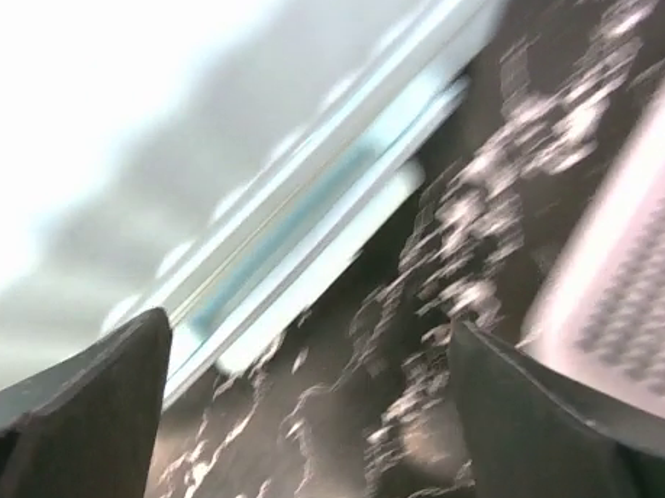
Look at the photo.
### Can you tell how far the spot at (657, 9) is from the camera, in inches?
around 15.3 in

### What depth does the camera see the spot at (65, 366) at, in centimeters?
around 10.6 cm

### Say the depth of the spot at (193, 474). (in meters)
around 0.362 m

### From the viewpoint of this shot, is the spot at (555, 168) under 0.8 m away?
yes

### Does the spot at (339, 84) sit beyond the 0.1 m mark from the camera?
yes

